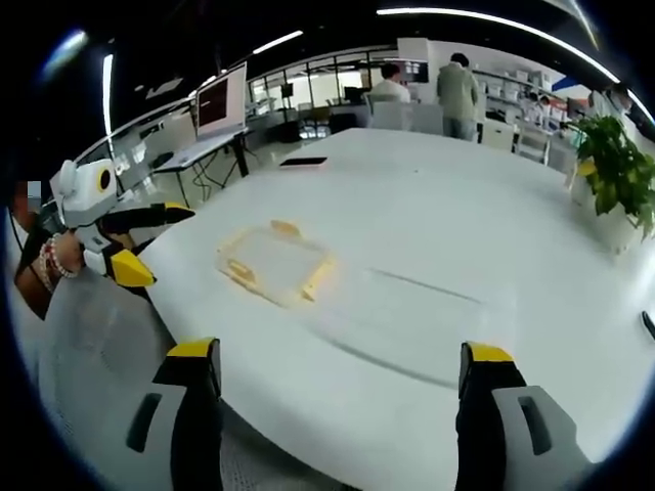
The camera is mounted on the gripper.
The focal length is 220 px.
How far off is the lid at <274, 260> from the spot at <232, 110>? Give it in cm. 61
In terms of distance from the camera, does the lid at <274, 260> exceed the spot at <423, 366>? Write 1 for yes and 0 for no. 1
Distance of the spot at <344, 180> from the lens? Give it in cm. 51
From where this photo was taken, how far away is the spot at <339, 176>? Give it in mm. 533
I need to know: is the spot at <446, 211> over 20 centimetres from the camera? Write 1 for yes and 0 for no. 1
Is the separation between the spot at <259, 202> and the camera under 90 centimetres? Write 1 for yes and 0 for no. 1
